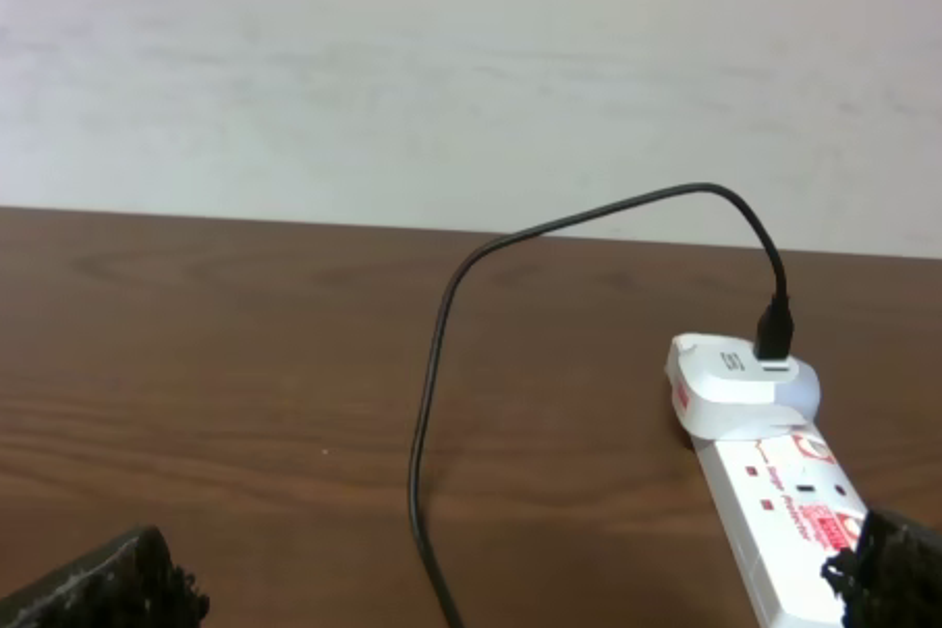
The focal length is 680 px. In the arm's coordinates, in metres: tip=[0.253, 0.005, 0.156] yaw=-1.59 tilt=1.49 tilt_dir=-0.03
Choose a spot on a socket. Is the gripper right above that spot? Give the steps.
Socket: pixel (785, 506)
Going straight down, the gripper lands: below the image
Offset right in the image ≈ 0.132 m
Offset up in the image ≈ 0.159 m
Image right, in the arm's axes = (cos(yaw), sin(yaw)) = (cos(-1.59), sin(-1.59)) = (-0.019, -1.000)
Image up, in the arm's axes = (-sin(yaw), cos(yaw)) = (1.000, -0.019)
Move = offset right * image right + offset up * image up = 0.132 * (-0.019, -1.000) + 0.159 * (1.000, -0.019) = (0.156, -0.135) m
Goal = tip + move = (0.253, 0.005) + (0.156, -0.135) = (0.409, -0.130) m
Distance to move = sqrt(0.156^2 + (-0.135)^2) = 0.206 m
Lined up (within 0.02 m)? 0.206 >= 0.02, so no
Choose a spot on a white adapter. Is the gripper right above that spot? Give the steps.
White adapter: pixel (737, 372)
Going straight down, the gripper lands: below the image
Offset right in the image ≈ 0.122 m
Offset up in the image ≈ 0.217 m
Image right, in the arm's axes = (cos(yaw), sin(yaw)) = (cos(-1.59), sin(-1.59)) = (-0.019, -1.000)
Image up, in the arm's axes = (-sin(yaw), cos(yaw)) = (1.000, -0.019)
Move = offset right * image right + offset up * image up = 0.122 * (-0.019, -1.000) + 0.217 * (1.000, -0.019) = (0.215, -0.126) m
Goal = tip + move = (0.253, 0.005) + (0.215, -0.126) = (0.468, -0.121) m
Distance to move = sqrt(0.215^2 + (-0.126)^2) = 0.249 m
Lined up (within 0.02 m)? 0.249 >= 0.02, so no
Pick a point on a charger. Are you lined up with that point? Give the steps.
Charger: pixel (432, 382)
Going straight down, the gripper lands: below the image
Offset right in the image ≈ -0.032 m
Offset up in the image ≈ 0.239 m
Image right, in the arm's axes = (cos(yaw), sin(yaw)) = (cos(-1.59), sin(-1.59)) = (-0.019, -1.000)
Image up, in the arm's axes = (-sin(yaw), cos(yaw)) = (1.000, -0.019)
Move = offset right * image right + offset up * image up = -0.032 * (-0.019, -1.000) + 0.239 * (1.000, -0.019) = (0.240, 0.027) m
Goal = tip + move = (0.253, 0.005) + (0.240, 0.027) = (0.493, 0.032) m
Distance to move = sqrt(0.240^2 + 0.027^2) = 0.242 m
Lined up (within 0.02 m)? 0.242 >= 0.02, so no
